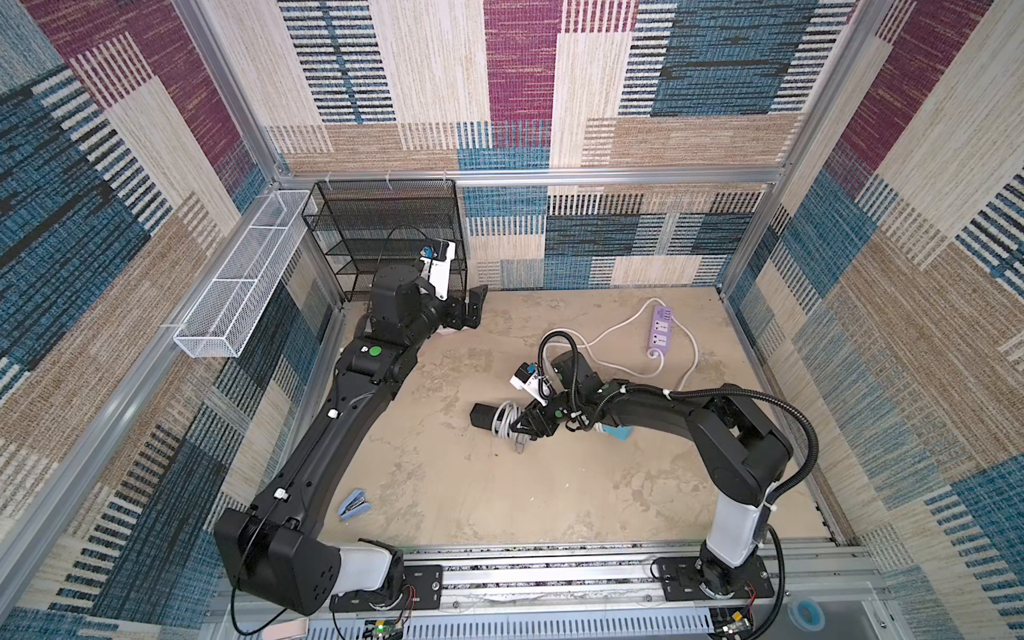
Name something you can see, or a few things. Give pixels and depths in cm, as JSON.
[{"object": "white wire mesh basket", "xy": [224, 319], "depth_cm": 72.0}, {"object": "blue stapler", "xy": [356, 505], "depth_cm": 82.1}, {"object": "black wire mesh shelf", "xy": [365, 230], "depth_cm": 110.2}]
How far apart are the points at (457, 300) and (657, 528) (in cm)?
61.1
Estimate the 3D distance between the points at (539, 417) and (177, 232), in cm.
71.2
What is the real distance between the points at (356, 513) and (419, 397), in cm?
29.2
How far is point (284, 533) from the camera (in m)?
0.39
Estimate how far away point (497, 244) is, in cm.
114.1
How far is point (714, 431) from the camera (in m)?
0.50
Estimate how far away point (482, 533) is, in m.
0.81
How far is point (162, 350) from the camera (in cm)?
61.6
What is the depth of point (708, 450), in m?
0.51
